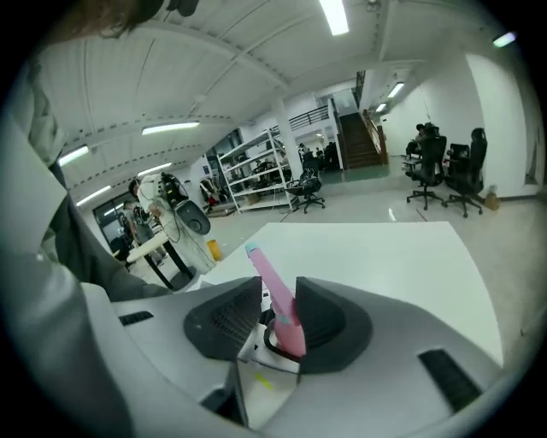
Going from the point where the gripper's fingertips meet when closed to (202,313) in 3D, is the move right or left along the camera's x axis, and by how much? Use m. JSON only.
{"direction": "left", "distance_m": 0.032}

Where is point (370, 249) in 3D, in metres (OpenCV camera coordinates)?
(0.287, 0.104, 0.338)

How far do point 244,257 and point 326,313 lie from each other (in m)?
0.466

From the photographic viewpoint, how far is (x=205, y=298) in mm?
63

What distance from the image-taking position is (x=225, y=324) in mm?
64

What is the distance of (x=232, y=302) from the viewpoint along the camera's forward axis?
0.071m

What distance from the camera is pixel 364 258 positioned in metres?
0.319

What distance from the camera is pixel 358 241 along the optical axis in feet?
1.270

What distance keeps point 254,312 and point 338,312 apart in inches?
2.78

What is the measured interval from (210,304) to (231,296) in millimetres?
15

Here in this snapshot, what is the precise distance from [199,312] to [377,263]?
15.70 inches

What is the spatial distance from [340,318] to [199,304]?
0.253 feet

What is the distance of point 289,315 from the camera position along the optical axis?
95 millimetres

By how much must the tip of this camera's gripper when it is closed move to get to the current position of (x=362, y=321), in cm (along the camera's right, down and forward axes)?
(4.9, -0.1, -6.1)

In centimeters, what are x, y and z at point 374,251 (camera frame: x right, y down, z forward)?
(29.1, 10.9, 32.2)

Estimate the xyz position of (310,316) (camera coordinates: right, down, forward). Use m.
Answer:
(0.026, 0.076, 0.081)

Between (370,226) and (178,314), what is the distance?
0.560 m

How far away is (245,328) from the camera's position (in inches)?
3.27

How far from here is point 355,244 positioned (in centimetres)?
38.2

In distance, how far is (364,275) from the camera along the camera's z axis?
27.5 cm
